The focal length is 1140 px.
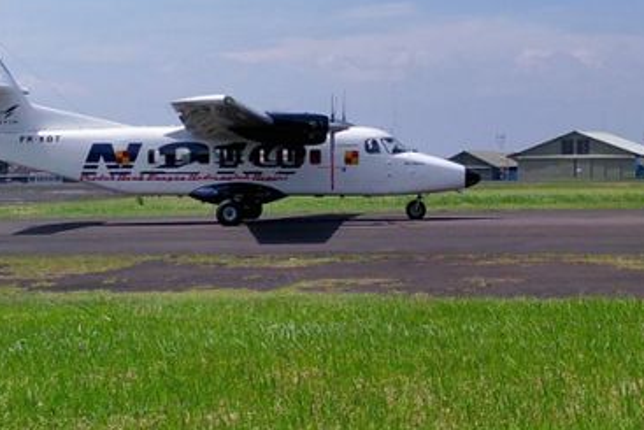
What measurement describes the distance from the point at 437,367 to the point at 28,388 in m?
3.37

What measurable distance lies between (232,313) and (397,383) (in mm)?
5285

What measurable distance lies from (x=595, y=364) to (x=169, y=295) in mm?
8865

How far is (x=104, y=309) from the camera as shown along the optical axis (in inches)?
578

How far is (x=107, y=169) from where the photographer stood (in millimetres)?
35334

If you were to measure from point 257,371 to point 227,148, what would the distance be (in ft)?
83.3

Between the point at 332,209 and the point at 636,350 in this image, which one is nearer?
the point at 636,350

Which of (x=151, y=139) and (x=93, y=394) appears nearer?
(x=93, y=394)

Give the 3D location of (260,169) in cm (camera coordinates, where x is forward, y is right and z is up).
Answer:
(3478, -188, 139)

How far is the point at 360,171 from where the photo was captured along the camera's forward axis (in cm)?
3524

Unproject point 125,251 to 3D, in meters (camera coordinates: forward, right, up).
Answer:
(25.73, -4.46, -0.84)

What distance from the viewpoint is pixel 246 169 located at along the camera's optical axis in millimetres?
34805

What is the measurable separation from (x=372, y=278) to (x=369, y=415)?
11631 mm

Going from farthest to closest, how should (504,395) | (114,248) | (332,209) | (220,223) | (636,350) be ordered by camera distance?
(332,209)
(220,223)
(114,248)
(636,350)
(504,395)

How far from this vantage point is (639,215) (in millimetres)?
36387

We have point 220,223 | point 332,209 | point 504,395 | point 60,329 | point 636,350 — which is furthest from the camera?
point 332,209

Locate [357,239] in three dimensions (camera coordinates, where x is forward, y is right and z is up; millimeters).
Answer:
(27839, 835, -591)

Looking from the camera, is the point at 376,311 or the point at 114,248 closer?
the point at 376,311

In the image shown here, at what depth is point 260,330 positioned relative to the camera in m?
12.1

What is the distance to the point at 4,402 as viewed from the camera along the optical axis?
8.52 m

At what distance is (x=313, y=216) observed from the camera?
37.5m

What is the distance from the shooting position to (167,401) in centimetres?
857

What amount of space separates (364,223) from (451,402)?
25.4 metres
